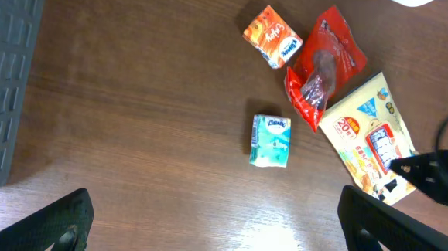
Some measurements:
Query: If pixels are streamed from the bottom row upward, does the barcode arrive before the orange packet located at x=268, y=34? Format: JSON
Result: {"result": "yes"}
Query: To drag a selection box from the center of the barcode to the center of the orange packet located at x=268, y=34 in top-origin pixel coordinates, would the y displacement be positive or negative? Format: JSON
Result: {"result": "negative"}
